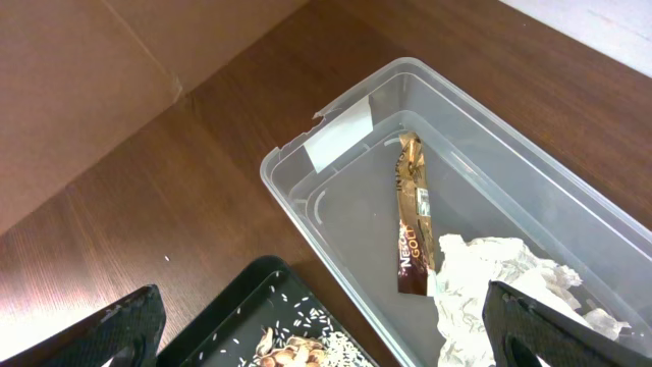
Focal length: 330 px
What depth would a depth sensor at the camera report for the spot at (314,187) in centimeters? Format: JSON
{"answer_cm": 39.2}
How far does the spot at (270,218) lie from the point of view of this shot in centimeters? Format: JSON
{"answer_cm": 39.2}
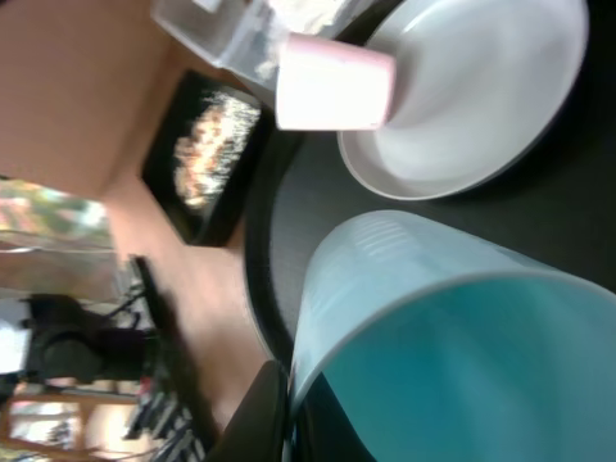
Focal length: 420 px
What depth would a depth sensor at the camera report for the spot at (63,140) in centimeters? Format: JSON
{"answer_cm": 83.8}
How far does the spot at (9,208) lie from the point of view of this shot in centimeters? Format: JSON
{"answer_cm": 264.0}
